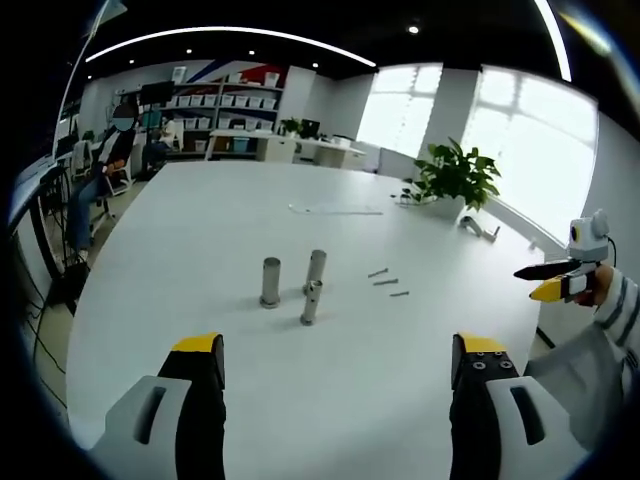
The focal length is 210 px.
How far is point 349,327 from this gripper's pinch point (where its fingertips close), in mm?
146

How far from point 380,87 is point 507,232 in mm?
3913

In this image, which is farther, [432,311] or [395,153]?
[395,153]

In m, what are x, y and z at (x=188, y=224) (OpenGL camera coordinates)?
(-0.292, 0.041, -0.352)

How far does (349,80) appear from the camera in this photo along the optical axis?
421.0 cm

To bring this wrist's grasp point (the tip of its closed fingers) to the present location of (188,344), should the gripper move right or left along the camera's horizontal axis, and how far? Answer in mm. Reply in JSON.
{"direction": "left", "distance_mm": 78}

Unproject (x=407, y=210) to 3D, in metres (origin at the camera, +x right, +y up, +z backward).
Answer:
(0.283, 0.134, -0.783)

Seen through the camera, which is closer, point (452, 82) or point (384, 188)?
point (384, 188)

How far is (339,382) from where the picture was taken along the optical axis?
18.5 centimetres

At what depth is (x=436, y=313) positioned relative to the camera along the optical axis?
1.012 ft

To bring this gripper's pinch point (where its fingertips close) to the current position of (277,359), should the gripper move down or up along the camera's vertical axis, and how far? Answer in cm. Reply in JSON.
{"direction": "down", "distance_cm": 6.0}

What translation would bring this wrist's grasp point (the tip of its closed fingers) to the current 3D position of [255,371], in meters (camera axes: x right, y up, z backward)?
(-0.081, -0.066, -0.057)

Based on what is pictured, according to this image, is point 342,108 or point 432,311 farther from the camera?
point 342,108

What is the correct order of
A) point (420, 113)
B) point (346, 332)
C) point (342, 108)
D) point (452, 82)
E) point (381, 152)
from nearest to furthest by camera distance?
point (346, 332), point (381, 152), point (452, 82), point (420, 113), point (342, 108)

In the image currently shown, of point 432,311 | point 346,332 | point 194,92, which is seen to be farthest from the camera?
point 194,92

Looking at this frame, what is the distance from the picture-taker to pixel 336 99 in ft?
15.607

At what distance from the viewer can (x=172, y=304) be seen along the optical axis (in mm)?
200

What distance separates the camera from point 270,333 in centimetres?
21.8

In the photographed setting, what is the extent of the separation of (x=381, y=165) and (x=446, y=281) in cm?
146.3

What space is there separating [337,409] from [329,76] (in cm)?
651.8

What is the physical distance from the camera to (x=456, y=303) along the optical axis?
1.121 ft

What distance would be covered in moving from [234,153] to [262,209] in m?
4.782

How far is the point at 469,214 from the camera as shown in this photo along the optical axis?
1168 millimetres

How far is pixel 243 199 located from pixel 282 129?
3.164 metres

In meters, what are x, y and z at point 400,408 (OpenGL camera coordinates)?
(0.069, -0.170, -0.165)

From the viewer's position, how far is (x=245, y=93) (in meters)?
3.720

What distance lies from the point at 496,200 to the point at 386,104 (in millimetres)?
2798
